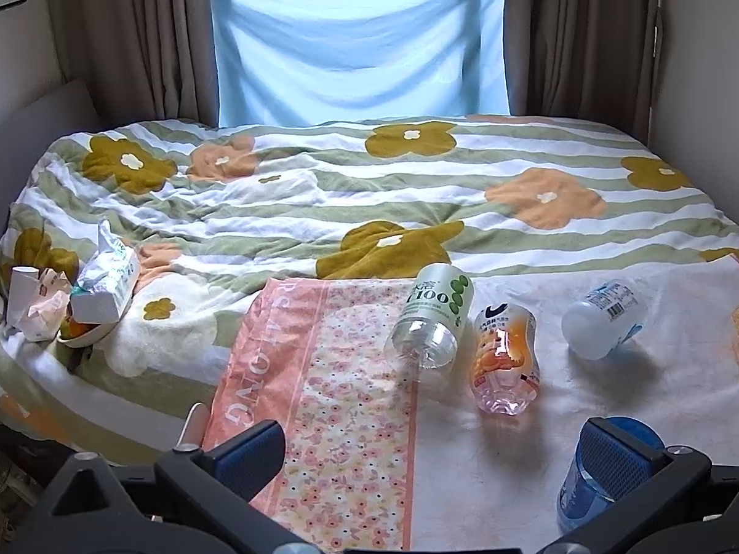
**Question:** Horizontal position check: is the orange-printed cup at pixel [503, 358] right or left of the tissue pack in the image?
**Answer:** Right.

**Question:** Looking through the camera, how would the green-dotted cup at pixel [432, 315] have to move, left/right, up/down and forward/back, to end up at the orange-printed cup at pixel [503, 358]? Give it in centimetres.
**Answer:** 5.7 cm to the right, then 3.5 cm down, then 3.6 cm back.

**Question:** Would a robot that picked up the tissue pack and carried it to the orange-printed cup at pixel [503, 358] need to move it farther from the camera or closer to the camera?
**Answer:** Closer.

**Question:** Is the orange-printed cup at pixel [503, 358] over 4 cm across?
**Answer:** Yes.

